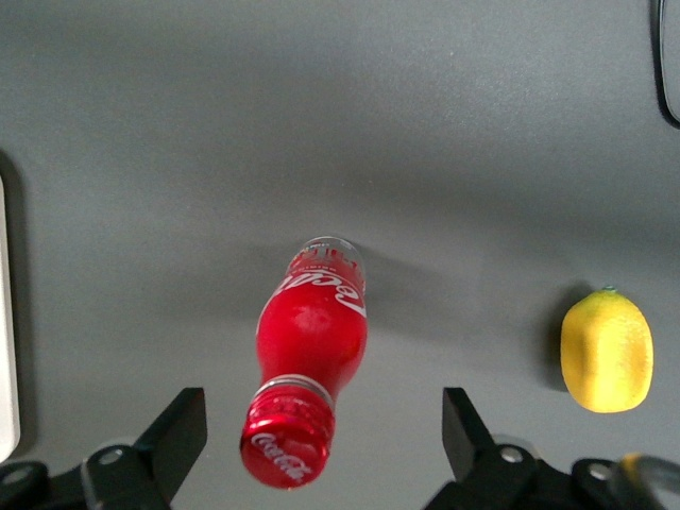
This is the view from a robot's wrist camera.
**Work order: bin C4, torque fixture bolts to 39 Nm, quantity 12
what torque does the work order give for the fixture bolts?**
The fixture bolts should be torqued to 39 Nm.

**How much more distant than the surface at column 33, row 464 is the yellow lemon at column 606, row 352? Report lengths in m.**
0.158 meters

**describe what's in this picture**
A red Coca-Cola bottle and a yellow lemon sit on a plain grey surface, with black gripper fingers at the bottom edge.

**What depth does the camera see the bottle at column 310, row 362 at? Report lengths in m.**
0.150 meters

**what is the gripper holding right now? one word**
Nothing

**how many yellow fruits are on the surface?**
There is one yellow fruit.

